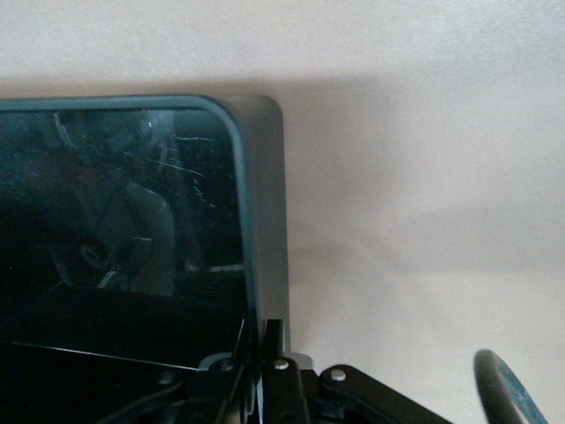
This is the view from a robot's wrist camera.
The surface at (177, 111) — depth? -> Roughly 19.5cm.
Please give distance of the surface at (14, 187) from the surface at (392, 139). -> Roughly 25.6cm.
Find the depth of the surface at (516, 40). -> Roughly 15.6cm.
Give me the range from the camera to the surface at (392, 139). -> Roughly 18.3cm.
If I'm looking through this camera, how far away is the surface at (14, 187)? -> Roughly 23.9cm.
